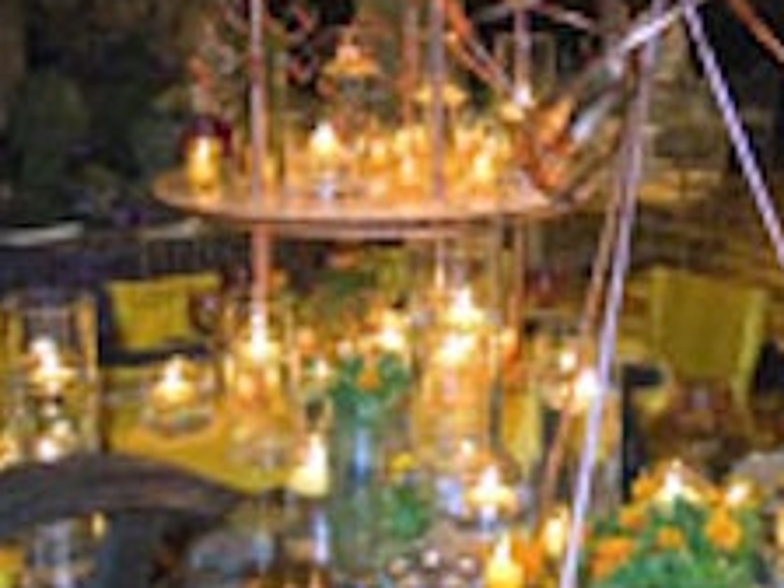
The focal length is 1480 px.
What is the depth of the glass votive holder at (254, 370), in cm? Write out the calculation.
Edges: (261, 289), (261, 473)
Actual span ≈ 34.5 cm
Span in pixels = 473 − 289 = 184 px
Depth = focal length × actual span / span in pixels = 1480 × 34.5 / 184 = 277.5 cm
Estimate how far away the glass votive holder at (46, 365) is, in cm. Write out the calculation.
Edges: (49, 291), (57, 459)
Actual span ≈ 32.4 cm
Span in pixels = √((57 − 49)² + (459 − 291)²) = 168 px
Depth = focal length × actual span / span in pixels = 1480 × 32.4 / 168 = 285.4 cm
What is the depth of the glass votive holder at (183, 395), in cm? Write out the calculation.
Edges: (179, 354), (180, 435)
Actual span ≈ 15.9 cm
Span in pixels = √((180 − 179)² + (435 − 354)²) = 81 px
Depth = focal length × actual span / span in pixels = 1480 × 15.9 / 81 = 290.5 cm
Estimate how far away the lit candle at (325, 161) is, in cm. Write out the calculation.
Edges: (324, 121), (331, 201)
Actual span ≈ 15.5 cm
Span in pixels = √((331 − 324)² + (201 − 121)²) = 80 px
Depth = focal length × actual span / span in pixels = 1480 × 15.5 / 80 = 286.8 cm
